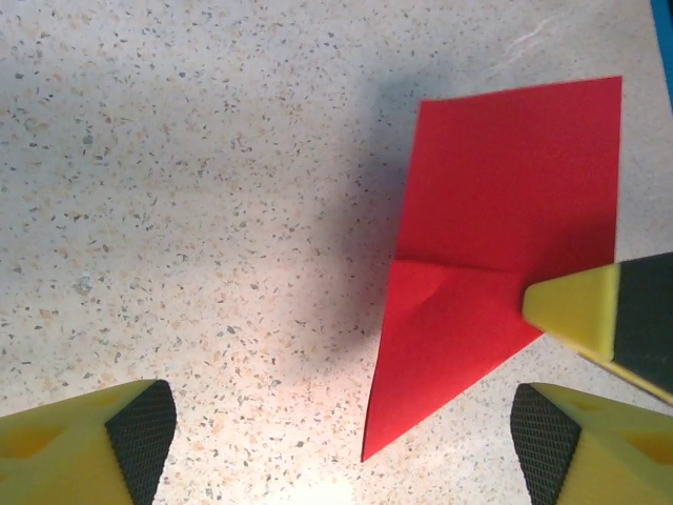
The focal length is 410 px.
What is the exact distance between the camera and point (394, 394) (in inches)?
7.26

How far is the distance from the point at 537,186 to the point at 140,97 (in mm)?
205

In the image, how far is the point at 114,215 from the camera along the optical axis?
20.0 cm

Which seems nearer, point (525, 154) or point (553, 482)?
point (553, 482)

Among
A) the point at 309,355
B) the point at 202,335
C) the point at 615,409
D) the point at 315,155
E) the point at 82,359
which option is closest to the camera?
the point at 615,409

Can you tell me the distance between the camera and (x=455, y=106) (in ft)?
0.666

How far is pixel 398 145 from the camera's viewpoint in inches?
11.55

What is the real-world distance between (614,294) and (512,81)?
11.40 inches

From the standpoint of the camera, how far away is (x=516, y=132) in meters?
0.194

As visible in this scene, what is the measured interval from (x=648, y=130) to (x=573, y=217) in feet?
1.376

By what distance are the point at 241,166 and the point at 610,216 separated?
0.619 ft

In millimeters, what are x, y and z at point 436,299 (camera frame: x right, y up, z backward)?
(46, -22, -187)

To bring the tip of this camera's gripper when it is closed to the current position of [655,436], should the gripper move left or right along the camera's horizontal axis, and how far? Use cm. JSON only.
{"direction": "right", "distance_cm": 5.3}

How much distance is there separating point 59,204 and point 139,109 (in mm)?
63

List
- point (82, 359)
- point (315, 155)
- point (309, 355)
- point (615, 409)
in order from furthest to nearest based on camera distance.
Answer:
1. point (315, 155)
2. point (309, 355)
3. point (82, 359)
4. point (615, 409)

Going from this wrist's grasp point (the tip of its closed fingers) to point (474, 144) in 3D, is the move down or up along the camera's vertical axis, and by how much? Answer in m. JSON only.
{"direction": "up", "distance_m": 0.086}

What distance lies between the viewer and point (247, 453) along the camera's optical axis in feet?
0.694

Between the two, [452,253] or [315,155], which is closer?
[452,253]

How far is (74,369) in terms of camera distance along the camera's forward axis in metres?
0.182

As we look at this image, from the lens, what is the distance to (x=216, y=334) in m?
0.214

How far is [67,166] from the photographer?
0.193m

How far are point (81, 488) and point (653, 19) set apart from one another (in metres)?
0.752

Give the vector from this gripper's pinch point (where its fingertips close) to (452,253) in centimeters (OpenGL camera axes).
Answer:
(5.3, 3.4, -9.8)

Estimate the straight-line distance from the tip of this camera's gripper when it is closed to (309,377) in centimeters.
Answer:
14.7

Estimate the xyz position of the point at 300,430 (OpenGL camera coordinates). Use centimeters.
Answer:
(-2.0, -10.0, -22.7)

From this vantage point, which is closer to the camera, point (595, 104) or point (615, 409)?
point (615, 409)

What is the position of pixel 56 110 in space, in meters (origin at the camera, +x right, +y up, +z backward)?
(-0.135, 0.068, -0.195)
